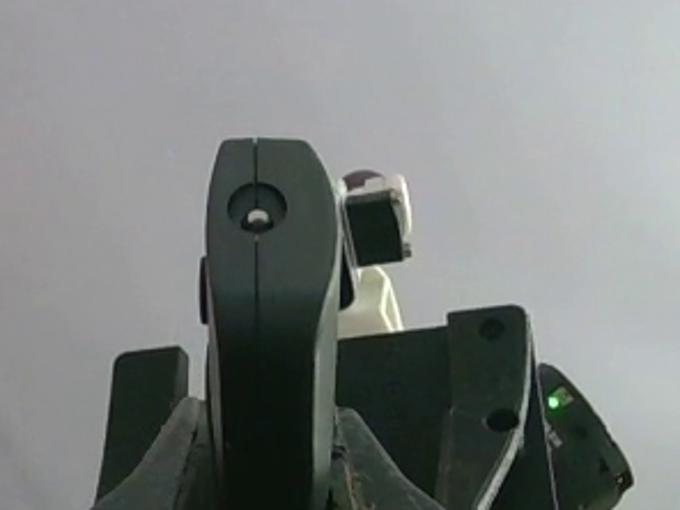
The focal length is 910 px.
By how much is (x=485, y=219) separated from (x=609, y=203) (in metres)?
0.12

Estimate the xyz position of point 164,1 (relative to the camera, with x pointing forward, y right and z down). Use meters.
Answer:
(0.694, -0.135, -0.193)

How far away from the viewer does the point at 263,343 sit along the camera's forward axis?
0.09 metres

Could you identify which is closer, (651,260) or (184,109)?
(184,109)

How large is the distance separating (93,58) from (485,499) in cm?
57.3

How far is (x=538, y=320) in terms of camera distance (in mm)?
812

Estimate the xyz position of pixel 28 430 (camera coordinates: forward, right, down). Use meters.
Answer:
(0.712, -0.253, 0.143)

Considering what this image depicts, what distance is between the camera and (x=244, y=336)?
88 millimetres

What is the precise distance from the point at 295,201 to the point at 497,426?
155mm

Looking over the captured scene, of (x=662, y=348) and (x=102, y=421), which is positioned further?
(x=662, y=348)

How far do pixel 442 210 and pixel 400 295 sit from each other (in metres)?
0.08

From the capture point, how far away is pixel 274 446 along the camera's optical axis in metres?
0.09

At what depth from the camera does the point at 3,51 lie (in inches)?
26.41

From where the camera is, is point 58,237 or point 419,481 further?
point 58,237

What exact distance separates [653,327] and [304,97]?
15.23 inches

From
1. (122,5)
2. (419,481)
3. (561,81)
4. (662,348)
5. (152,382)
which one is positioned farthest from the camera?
(662,348)

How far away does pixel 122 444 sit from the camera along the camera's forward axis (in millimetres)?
249

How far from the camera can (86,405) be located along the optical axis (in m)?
0.72

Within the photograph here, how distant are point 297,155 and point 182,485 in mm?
39

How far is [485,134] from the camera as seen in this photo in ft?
2.54

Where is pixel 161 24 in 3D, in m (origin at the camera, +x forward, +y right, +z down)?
(0.697, -0.137, -0.176)

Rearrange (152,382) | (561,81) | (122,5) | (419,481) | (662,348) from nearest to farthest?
(419,481), (152,382), (122,5), (561,81), (662,348)

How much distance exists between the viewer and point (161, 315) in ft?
2.39
